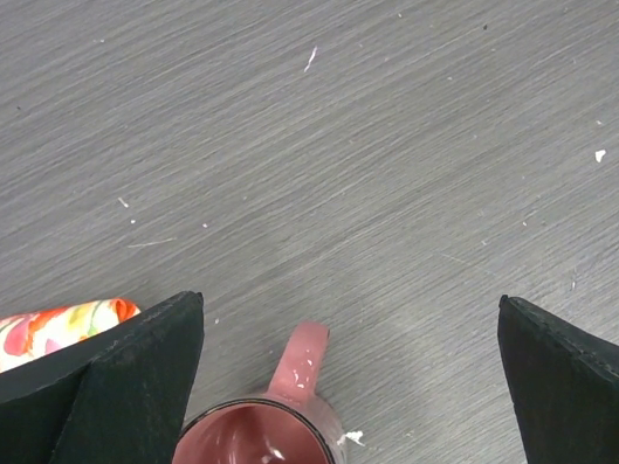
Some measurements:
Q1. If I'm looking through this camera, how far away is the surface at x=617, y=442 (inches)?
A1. It's about 3.0 inches away.

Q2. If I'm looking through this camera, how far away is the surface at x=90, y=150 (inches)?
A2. It's about 16.4 inches away.

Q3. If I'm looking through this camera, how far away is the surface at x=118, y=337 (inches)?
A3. It's about 4.3 inches away.

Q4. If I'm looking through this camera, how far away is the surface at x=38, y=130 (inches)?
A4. It's about 16.7 inches away.

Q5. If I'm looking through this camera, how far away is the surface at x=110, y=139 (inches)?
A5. It's about 16.4 inches away.

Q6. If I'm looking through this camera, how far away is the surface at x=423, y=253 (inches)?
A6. It's about 14.4 inches away.

